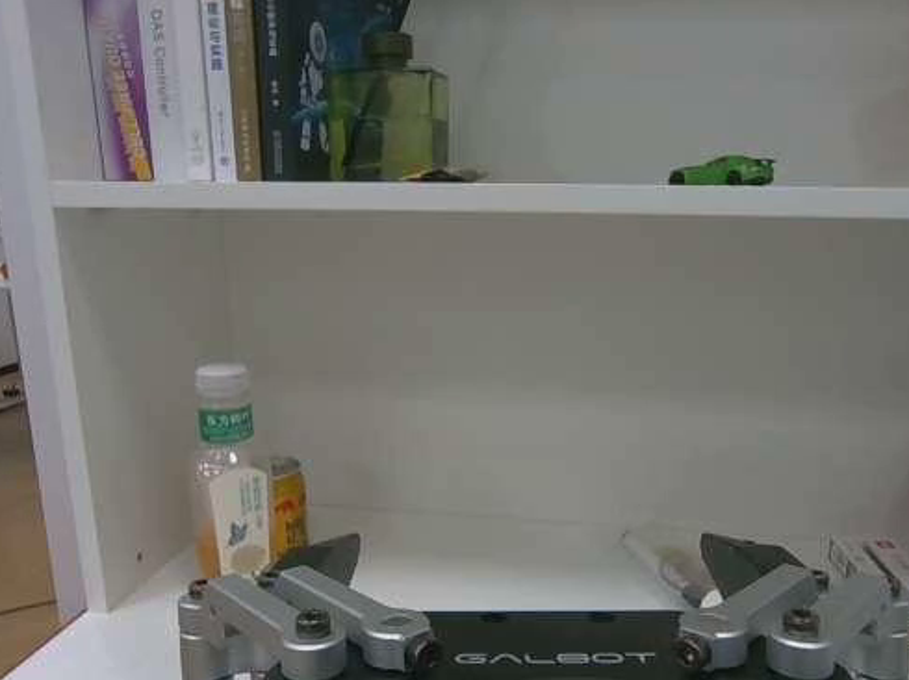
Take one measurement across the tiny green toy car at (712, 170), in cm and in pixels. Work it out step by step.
True size ≈ 7.5 cm
Edges: (674, 170), (772, 170)
Size in pixels = 772 - 674 = 98 px
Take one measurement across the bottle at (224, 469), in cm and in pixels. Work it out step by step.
True size ≈ 5.3 cm
Edges: (193, 471), (262, 468)
Size in pixels = √((262 - 193)² + (471 - 468)²) = 69 px
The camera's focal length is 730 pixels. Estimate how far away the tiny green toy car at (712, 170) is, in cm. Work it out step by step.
Depth = focal length × true size / size in pixels = 730 × 7.5 / 98 = 55.9 cm
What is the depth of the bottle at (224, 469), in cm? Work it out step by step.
Depth = focal length × true size / size in pixels = 730 × 5.3 / 69 = 56.1 cm
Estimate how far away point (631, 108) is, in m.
0.670
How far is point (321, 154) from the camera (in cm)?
58.3
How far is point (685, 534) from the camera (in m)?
0.742
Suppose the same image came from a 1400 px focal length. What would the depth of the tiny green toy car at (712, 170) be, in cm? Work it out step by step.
Depth = focal length × true size / size in pixels = 1400 × 7.5 / 98 = 107.1 cm
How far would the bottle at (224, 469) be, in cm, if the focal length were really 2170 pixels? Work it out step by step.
Depth = focal length × true size / size in pixels = 2170 × 5.3 / 69 = 166.7 cm
